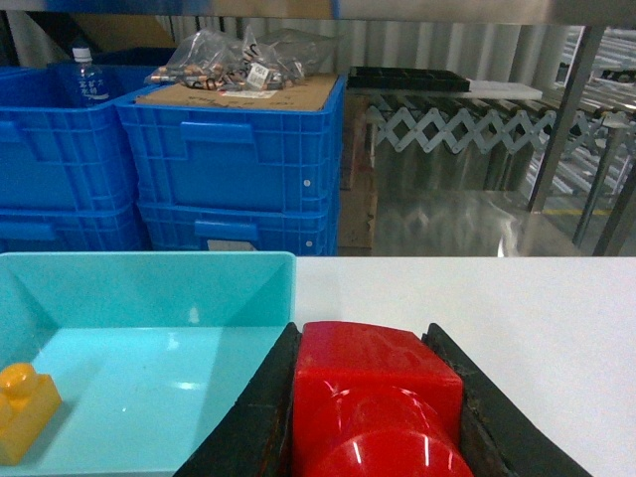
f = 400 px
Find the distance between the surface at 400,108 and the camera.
Looks like 145.0 cm.

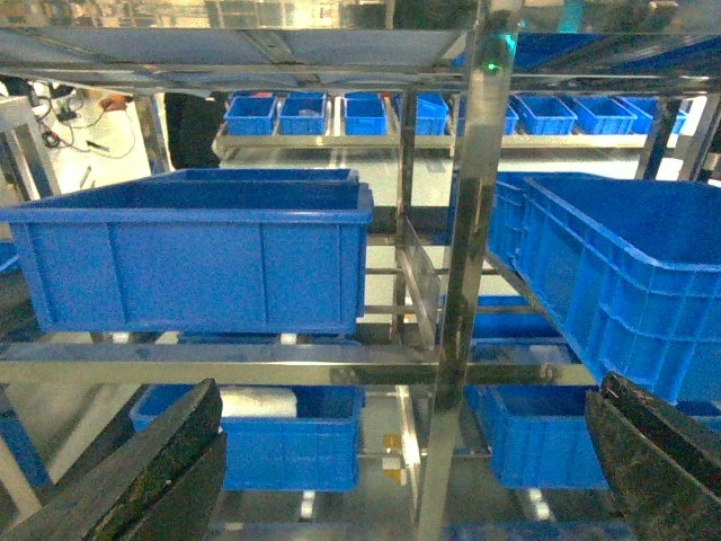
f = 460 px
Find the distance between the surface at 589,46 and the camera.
Looks like 52.2 cm.

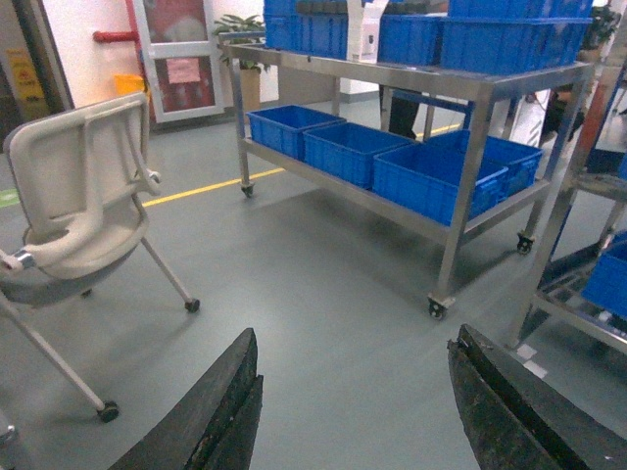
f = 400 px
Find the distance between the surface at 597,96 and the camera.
Looks like 97.8 cm.

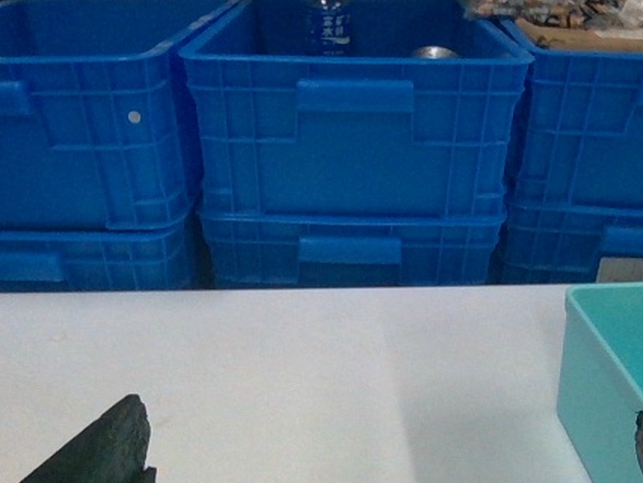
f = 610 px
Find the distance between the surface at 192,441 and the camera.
Looks like 42.7 cm.

